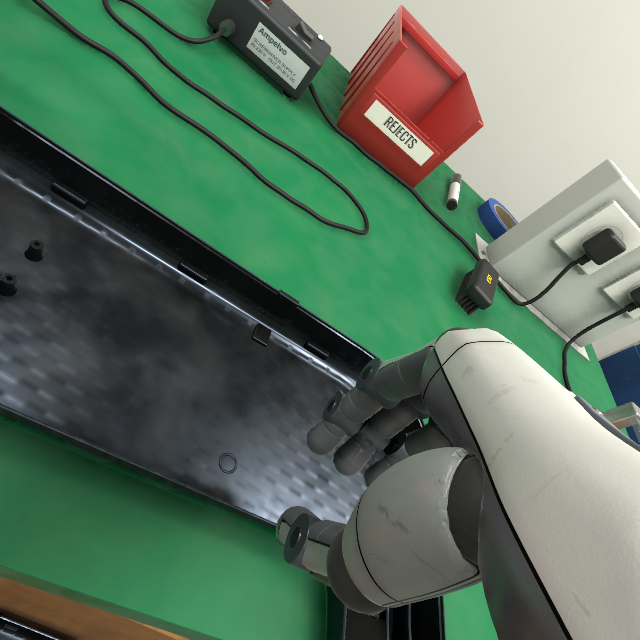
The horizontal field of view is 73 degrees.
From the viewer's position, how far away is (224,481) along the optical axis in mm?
221

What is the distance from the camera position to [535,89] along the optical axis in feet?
4.316

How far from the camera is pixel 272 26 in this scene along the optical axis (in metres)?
0.472

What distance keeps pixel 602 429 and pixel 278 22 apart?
1.739 ft

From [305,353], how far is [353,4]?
52.61 inches

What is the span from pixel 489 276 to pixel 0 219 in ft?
1.625

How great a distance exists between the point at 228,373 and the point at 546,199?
63.82 inches

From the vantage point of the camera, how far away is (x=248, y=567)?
0.209 metres

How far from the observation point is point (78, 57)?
12.82 inches

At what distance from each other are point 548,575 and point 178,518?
17.8 centimetres

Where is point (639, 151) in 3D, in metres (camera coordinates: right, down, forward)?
(1.035, -0.546, 1.385)

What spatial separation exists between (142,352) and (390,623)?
0.202m

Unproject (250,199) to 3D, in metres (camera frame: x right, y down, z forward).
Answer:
(-0.060, -0.104, 0.368)

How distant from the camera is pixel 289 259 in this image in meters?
0.358

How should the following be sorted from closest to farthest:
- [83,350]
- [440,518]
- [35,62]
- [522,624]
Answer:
[522,624], [440,518], [83,350], [35,62]

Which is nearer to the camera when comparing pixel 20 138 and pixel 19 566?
pixel 19 566

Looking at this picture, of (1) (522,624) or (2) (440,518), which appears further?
(2) (440,518)

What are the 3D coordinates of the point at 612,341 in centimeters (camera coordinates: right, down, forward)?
(132.2, 9.7, 193.3)

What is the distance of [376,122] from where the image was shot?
1.834 ft

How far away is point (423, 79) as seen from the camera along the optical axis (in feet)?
2.367

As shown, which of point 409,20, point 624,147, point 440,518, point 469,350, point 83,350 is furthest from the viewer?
point 624,147

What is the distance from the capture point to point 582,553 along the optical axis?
6.4cm
